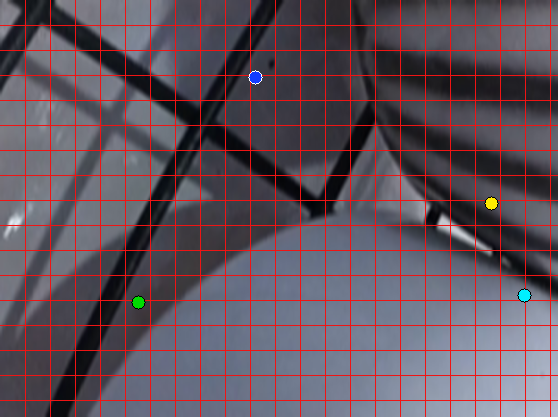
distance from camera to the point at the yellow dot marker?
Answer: 2.9 in
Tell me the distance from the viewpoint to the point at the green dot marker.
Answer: 4.2 in
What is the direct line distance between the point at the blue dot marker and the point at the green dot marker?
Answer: 1.8 in
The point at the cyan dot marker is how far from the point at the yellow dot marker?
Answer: 0.5 in
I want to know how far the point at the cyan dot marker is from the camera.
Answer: 2.9 in
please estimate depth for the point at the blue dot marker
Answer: 4.5 in
